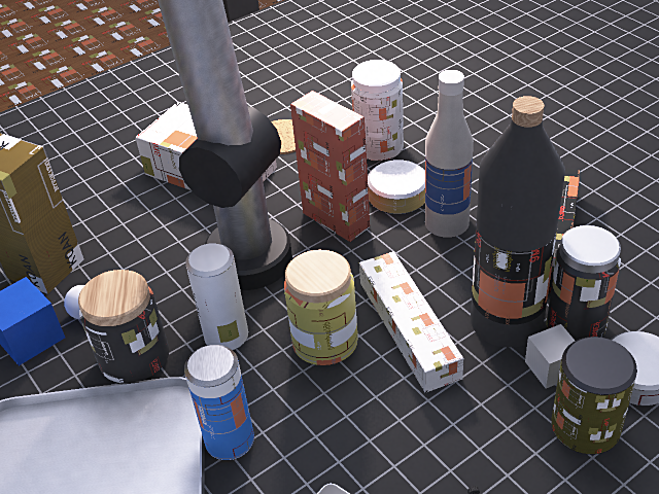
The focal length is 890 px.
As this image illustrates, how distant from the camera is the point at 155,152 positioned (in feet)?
4.21

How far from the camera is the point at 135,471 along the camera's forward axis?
95.1cm

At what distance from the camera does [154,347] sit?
1.02 metres

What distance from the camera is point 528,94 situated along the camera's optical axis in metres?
1.42

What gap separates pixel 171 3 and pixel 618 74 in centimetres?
83.4

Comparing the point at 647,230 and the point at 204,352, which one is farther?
the point at 647,230

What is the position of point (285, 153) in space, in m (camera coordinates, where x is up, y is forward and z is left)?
(0.140, 1.345, 0.066)

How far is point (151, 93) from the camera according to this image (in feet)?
4.89

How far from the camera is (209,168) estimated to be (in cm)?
101.9

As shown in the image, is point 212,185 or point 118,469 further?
point 212,185

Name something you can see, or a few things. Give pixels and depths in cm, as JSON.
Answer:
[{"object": "block", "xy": [22, 320], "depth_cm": 104.4}, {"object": "box", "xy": [332, 164], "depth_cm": 112.3}, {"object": "jar", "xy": [124, 325], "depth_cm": 97.9}]

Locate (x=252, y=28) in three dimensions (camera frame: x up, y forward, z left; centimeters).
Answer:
(39.7, 162.9, 13.9)

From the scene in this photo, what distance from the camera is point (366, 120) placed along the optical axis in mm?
1267

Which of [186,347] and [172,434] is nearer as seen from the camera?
[172,434]

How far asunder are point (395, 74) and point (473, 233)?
248mm

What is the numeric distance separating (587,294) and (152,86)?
33.55 inches

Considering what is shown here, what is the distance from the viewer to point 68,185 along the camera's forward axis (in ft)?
4.34

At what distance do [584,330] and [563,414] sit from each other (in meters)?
0.13
